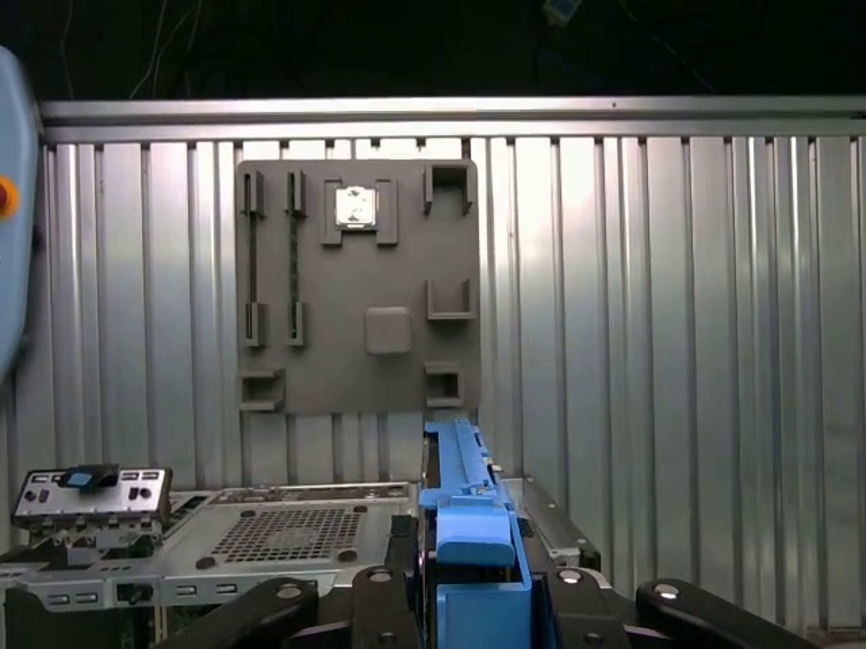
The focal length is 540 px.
Grasp planning: width of the grey parts holder in cm? Answer in JSON. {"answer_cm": 20.1}
How far away from the viewer does the grey parts holder sit in cm? Answer in JSON. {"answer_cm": 45.6}
